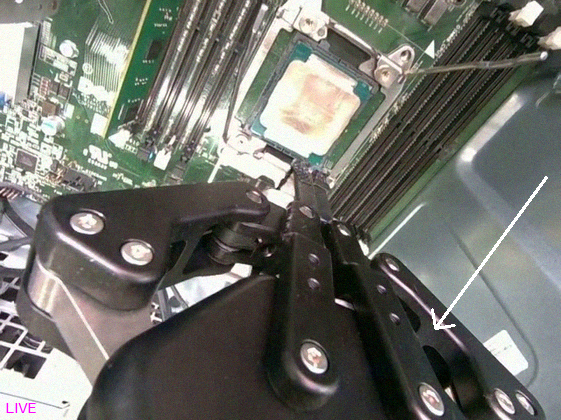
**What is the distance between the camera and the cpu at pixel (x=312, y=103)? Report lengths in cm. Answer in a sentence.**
The distance from the camera to the cpu at pixel (x=312, y=103) is 18.1 cm.

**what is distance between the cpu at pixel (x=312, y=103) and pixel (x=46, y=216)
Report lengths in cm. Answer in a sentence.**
The vector from the cpu at pixel (x=312, y=103) to pixel (x=46, y=216) has a length of 14.3 cm.

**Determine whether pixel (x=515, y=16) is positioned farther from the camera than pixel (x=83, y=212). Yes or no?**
yes

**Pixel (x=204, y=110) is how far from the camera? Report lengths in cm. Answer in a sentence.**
The z-distance from the camera to pixel (x=204, y=110) is 18.9 cm.

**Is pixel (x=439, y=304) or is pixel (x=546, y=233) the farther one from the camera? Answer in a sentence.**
Of pixel (x=439, y=304) and pixel (x=546, y=233), the one with the larger depth is pixel (x=546, y=233).

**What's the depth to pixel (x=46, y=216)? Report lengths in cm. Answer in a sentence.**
Pixel (x=46, y=216) is at a depth of 6.5 cm.

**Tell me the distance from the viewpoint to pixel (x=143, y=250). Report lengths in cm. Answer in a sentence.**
The image puts pixel (x=143, y=250) at a depth of 7.0 cm.

